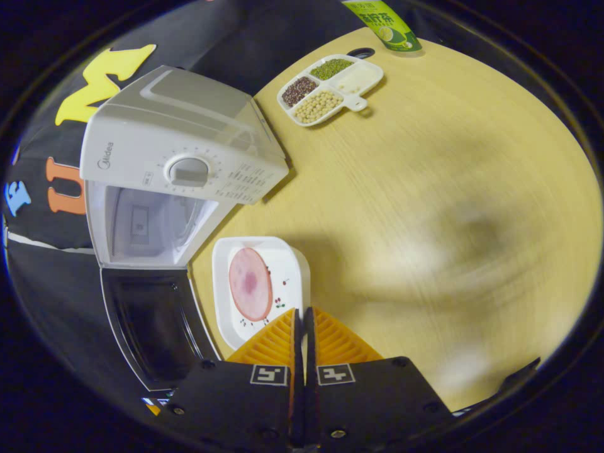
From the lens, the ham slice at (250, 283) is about 20.7 centimetres away.
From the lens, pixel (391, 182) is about 16.5 centimetres away.
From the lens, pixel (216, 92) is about 23.3 centimetres away.
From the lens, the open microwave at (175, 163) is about 14.0 centimetres away.
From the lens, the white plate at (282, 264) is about 17.5 centimetres away.
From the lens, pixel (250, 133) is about 21.3 centimetres away.
